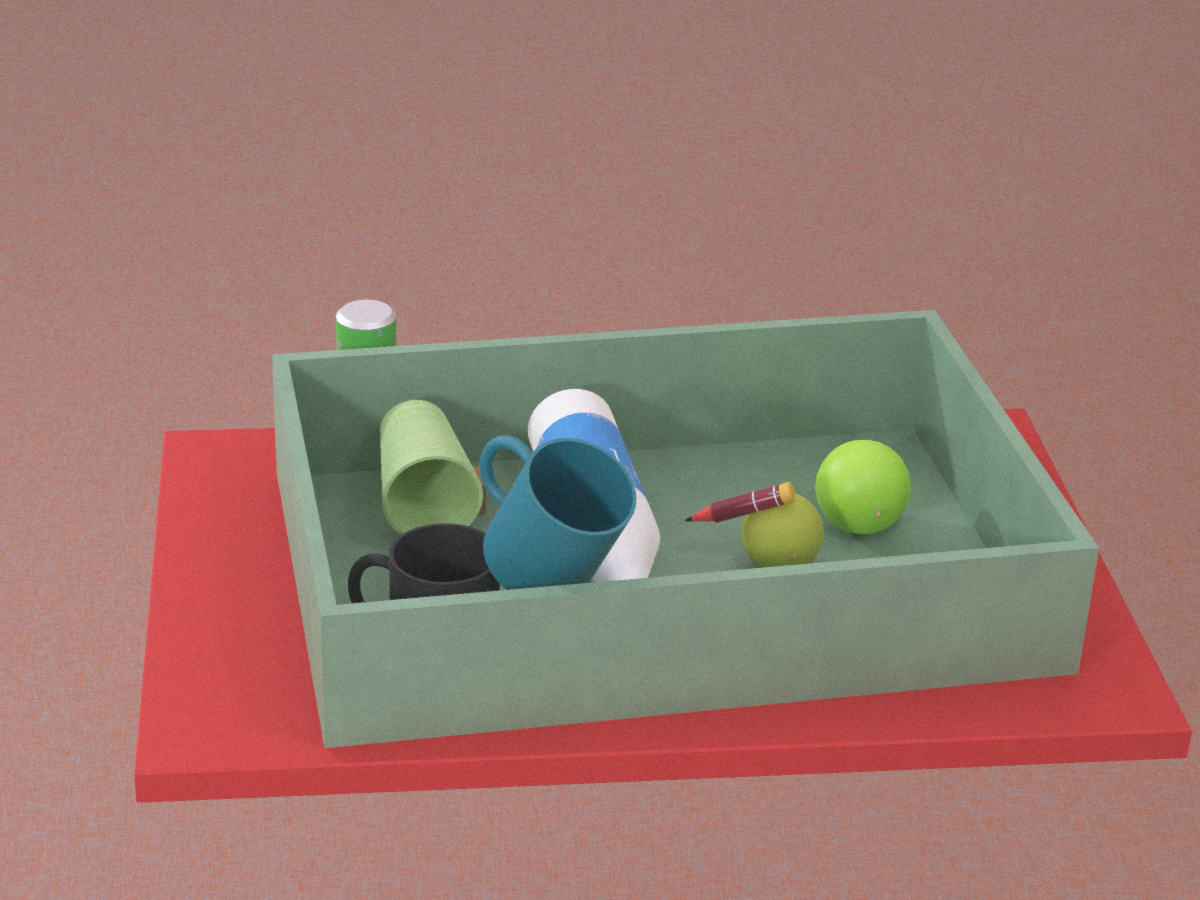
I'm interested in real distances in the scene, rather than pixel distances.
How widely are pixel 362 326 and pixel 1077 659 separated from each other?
0.675m

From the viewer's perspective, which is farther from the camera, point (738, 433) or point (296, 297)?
point (296, 297)

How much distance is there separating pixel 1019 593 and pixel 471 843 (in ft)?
3.546

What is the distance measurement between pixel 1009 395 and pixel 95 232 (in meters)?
1.563

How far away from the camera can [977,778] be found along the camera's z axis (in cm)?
292.1

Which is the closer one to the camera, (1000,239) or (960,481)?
(960,481)

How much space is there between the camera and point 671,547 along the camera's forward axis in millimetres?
2065

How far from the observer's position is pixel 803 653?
73.39 inches

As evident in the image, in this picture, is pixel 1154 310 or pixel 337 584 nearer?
pixel 337 584

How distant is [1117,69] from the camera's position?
491.9 centimetres

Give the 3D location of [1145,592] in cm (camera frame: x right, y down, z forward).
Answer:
(73.8, 19.3, 328.0)

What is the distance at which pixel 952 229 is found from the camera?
13.921 ft

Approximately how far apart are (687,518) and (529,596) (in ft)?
0.886

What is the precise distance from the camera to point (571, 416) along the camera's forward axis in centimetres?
206.2

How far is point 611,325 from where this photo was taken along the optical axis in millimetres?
3892

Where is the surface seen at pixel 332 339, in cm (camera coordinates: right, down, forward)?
(-42.2, -17.4, 382.0)

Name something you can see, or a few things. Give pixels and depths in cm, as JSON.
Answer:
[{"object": "marker", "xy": [746, 504], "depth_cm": 199.7}]

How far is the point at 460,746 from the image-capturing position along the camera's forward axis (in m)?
1.826
